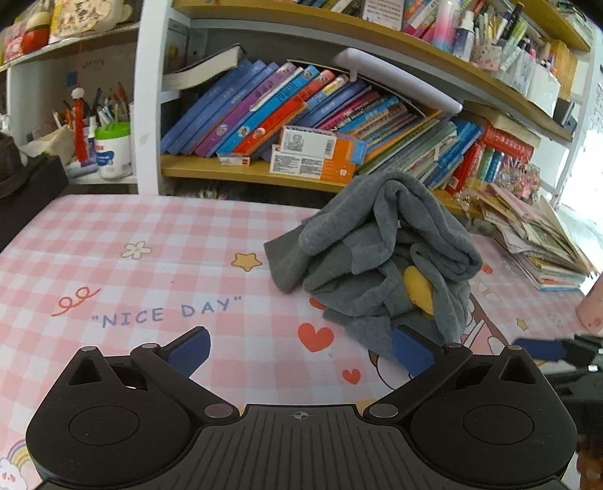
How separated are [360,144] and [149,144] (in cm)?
33.5

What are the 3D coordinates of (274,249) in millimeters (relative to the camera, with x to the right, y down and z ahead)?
(-31, -12, 308)

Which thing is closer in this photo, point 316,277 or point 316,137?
point 316,277

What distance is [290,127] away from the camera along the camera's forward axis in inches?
16.44

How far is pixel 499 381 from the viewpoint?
6.2cm

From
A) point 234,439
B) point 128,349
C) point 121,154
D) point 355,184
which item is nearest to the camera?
point 234,439

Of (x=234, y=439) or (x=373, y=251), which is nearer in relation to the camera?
(x=234, y=439)

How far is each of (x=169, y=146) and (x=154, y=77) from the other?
0.158m

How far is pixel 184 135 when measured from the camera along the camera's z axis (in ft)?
1.418

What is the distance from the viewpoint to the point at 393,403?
62mm

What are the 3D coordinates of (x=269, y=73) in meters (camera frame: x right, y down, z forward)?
(-0.055, -0.311, 0.394)

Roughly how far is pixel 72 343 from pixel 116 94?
0.555 metres

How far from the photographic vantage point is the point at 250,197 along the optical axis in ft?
1.629

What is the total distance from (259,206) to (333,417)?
0.396 m

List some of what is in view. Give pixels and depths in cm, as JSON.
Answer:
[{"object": "grey sweatshirt", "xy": [381, 264], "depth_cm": 24.6}, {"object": "bookshelf", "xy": [302, 113], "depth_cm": 43.7}, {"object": "pink checked tablecloth", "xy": [113, 241], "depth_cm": 29.9}]

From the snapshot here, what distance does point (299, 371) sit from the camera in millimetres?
217

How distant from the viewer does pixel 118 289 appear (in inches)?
9.56

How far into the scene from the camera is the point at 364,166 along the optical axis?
511 mm
